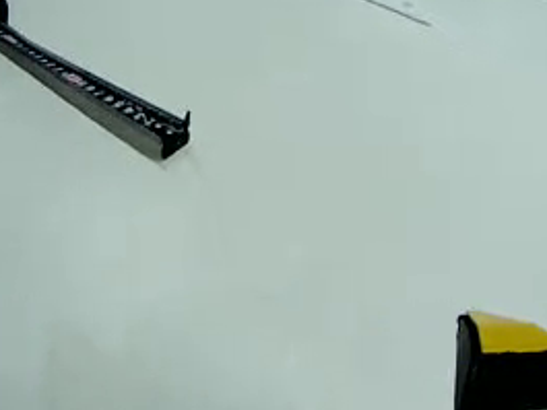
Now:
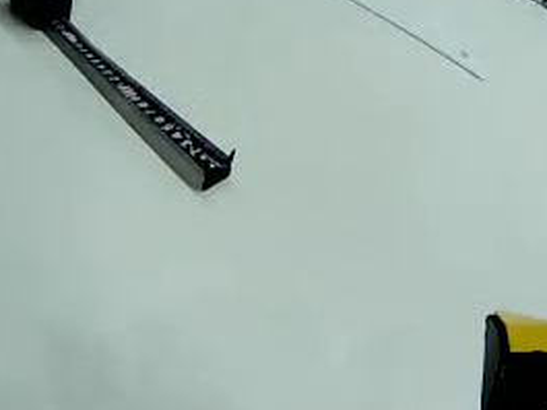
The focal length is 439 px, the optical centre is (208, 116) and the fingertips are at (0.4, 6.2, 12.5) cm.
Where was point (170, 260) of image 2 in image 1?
[139, 232]
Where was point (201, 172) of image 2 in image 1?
[159, 140]
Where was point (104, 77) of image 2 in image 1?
[47, 70]
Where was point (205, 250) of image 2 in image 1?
[174, 217]
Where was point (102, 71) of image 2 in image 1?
[45, 64]
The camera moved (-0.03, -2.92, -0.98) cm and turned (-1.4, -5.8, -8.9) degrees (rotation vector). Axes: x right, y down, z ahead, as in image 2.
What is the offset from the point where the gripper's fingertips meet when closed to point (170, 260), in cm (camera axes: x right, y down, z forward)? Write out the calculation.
Same point in image 1: (139, 232)
Lens distortion: small
Without the rotation = (139, 232) rotated by (1.4, 5.8, 8.9) degrees = (168, 211)
Parallax in y = 211 − 260 = -49 px
Pixels from centre = 211 − 116 = 95 px
Depth = (focal length × move down − pixels from centre × move ahead) / parallax = (439 × (-2.92) − 95 × (-0.98)) / (-49) = (-1281.88 − (-93.1)) / (-49) = -1188.78 / (-49) = 24.3 cm
Right of the camera ≈ -2.2 cm
Down from the camera ≈ 8.3 cm
From the fingertips = (right, down, depth) − fingertips = (-2.2, 8.3, 24.3) − (0.4, 6.2, 12.5) = (-2.6, 2.1, 11.8) cm
Between the fingers? no
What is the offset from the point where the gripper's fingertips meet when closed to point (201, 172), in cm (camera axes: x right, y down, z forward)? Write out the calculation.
Same point in image 1: (159, 140)
Lens distortion: small
Without the rotation = (159, 140) rotated by (1.4, 5.8, 8.9) degrees = (201, 125)
Parallax in y = 125 − 172 = -47 px
Pixels from centre = 125 − 116 = 9 px
Depth = (focal length × move down − pixels from centre × move ahead) / parallax = (439 × (-2.92) − 9 × (-0.98)) / (-47) = (-1281.88 − (-8.82)) / (-47) = -1273.06 / (-47) = 27.1 cm
Right of the camera = (x − centre x) × depth / focal length = (201 − 208) × 27.1 / 439 = -0.4 cm
Down from the camera = (y − centre y) × depth / focal length = (172 − 116) × 27.1 / 439 = 3.5 cm
From the fingertips = (right, down, depth) − fingertips = (-0.4, 3.5, 27.1) − (0.4, 6.2, 12.5) = (-0.8, -2.7, 14.6) cm
Between the fingers? no
